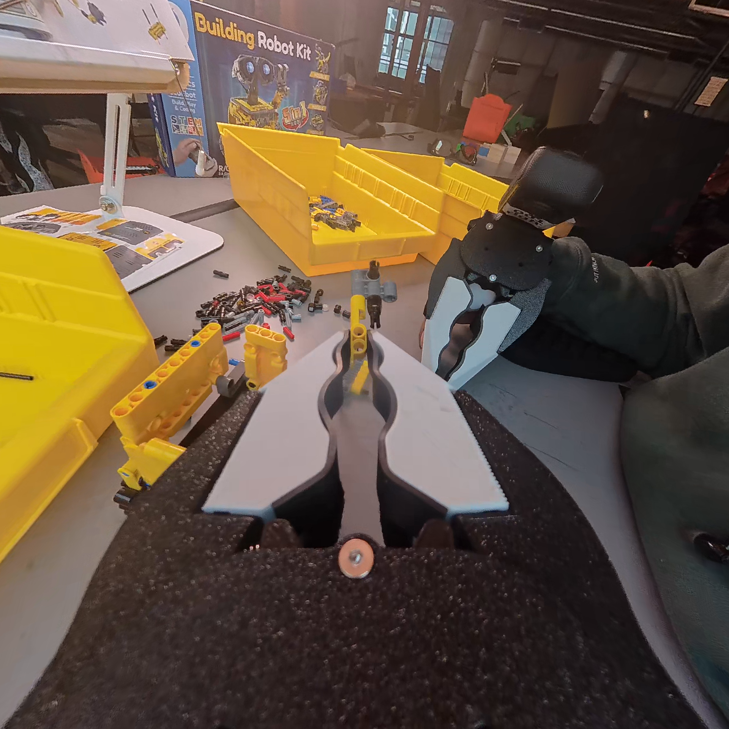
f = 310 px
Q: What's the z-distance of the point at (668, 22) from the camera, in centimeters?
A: 368.6
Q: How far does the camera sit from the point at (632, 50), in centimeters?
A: 390.2
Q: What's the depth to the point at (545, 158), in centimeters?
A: 17.1
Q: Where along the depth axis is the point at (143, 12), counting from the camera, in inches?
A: 11.2
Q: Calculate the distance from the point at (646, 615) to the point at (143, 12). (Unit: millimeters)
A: 610
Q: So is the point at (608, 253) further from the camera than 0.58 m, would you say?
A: Yes.
